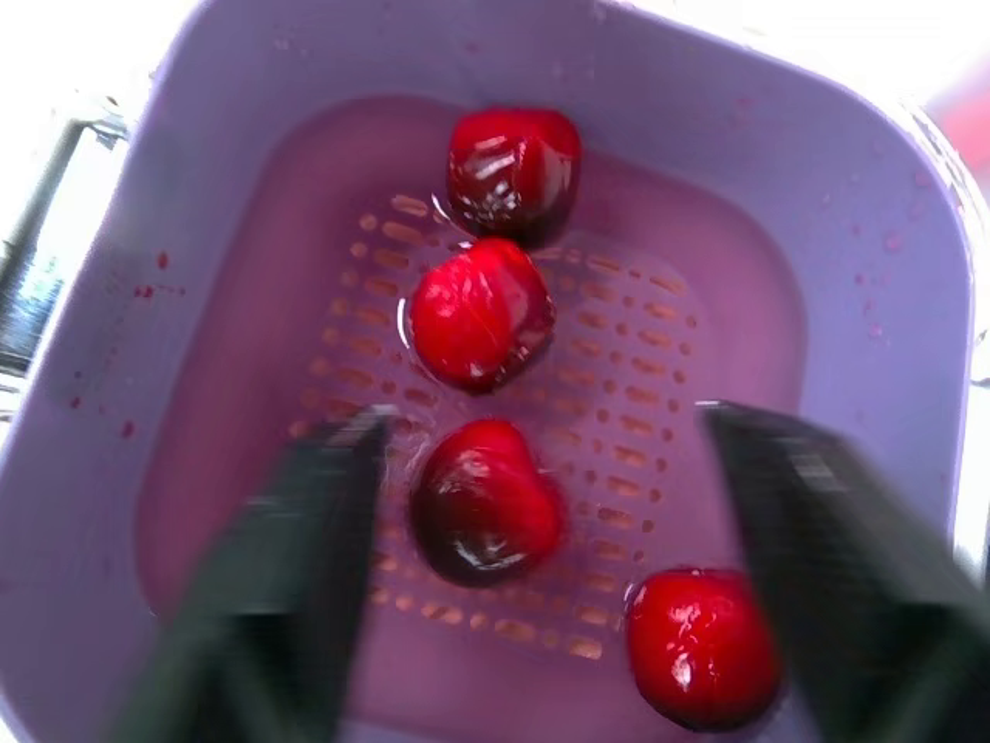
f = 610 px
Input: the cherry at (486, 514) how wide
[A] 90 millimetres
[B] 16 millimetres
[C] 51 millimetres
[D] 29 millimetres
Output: [D] 29 millimetres
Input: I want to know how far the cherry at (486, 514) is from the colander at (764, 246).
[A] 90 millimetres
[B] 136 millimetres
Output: [A] 90 millimetres
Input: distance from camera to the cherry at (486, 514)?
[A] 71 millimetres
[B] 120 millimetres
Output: [B] 120 millimetres
